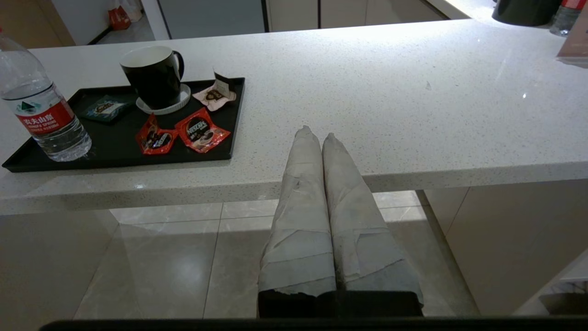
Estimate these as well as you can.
What's the z-distance of the mug seen at (154, 72) from the camera in m? Answer in JSON.
=> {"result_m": 0.487}
Can you tell how far the bottle seen at (35, 101) is from the camera in m? Answer in JSON.
=> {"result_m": 0.387}
Would a ruler show the mug seen at (154, 72) as wider than 0.043 m? Answer in JSON.
=> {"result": true}
